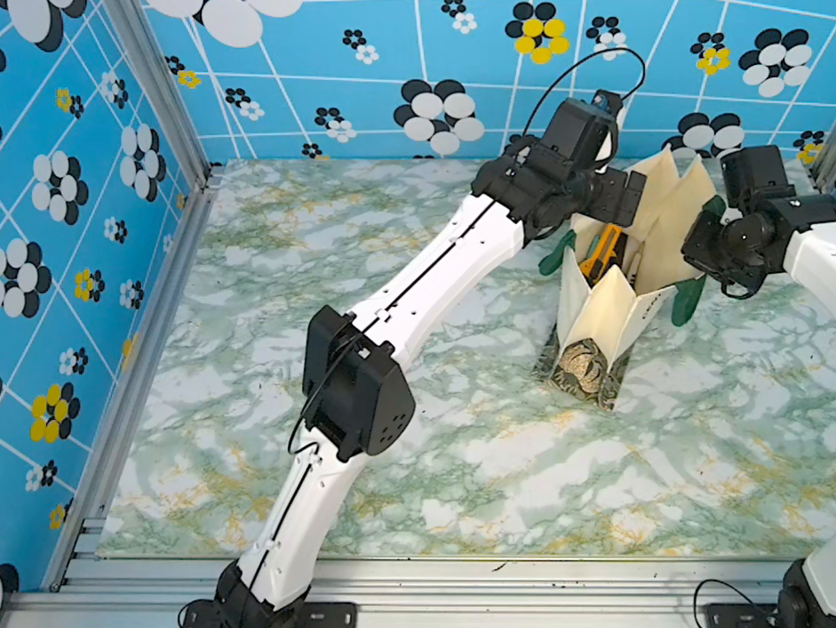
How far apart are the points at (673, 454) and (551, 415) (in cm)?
17.3
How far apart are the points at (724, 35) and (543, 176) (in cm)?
57.9
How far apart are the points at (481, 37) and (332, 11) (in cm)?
23.9
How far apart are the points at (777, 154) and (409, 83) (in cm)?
62.9
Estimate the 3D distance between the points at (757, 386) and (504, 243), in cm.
56.1
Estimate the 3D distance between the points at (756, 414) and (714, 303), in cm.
18.7
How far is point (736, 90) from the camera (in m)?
1.130
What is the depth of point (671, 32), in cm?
104.6
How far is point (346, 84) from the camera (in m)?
1.116
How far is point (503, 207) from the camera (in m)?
0.620
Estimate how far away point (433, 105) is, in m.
1.159
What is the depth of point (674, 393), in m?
0.951
